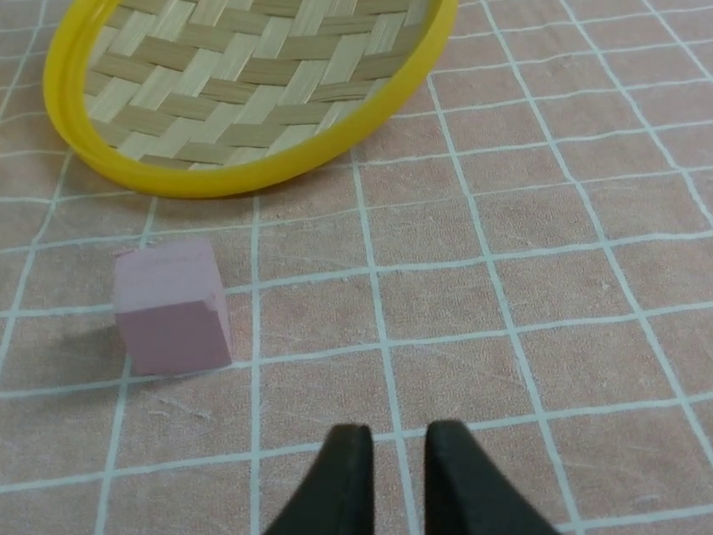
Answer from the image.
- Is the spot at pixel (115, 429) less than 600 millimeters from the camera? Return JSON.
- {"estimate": true}
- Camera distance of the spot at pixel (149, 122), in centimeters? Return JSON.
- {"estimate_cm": 40.6}
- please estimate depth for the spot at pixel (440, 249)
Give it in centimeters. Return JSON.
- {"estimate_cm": 32.2}
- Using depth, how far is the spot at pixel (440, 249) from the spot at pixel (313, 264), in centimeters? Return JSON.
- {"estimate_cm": 5.4}
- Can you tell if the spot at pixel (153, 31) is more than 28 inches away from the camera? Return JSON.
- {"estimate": false}
